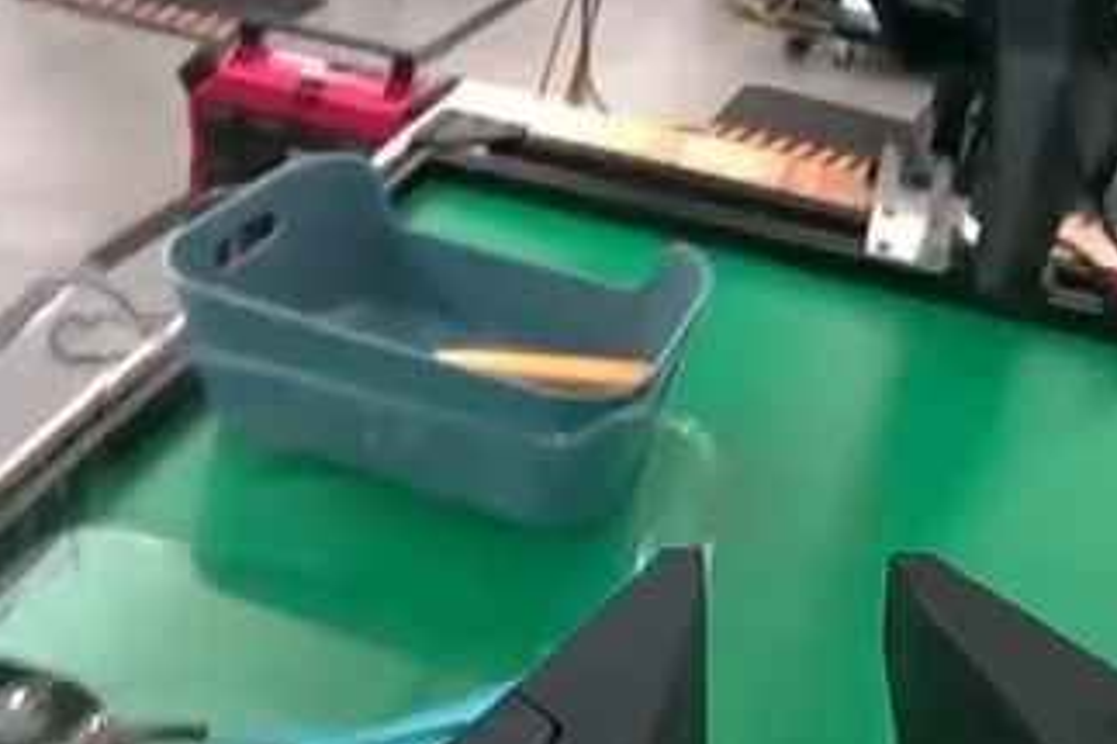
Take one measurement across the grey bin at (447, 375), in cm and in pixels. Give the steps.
Real span ≈ 20.3 cm
Opposite edges: (169, 268), (666, 402)
Span in the image = √((666 − 169)² + (402 − 268)²) = 515 px
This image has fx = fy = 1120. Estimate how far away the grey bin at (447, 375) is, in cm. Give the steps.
Distance from the camera = focal length × real span / span in the image = 1120 × 20.3 / 515 = 44.1 cm
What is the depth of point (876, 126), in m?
3.43
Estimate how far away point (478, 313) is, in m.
0.55
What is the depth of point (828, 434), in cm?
54.6
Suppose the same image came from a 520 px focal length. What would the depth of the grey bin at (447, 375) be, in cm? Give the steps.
Distance from the camera = focal length × real span / span in the image = 520 × 20.3 / 515 = 20.5 cm
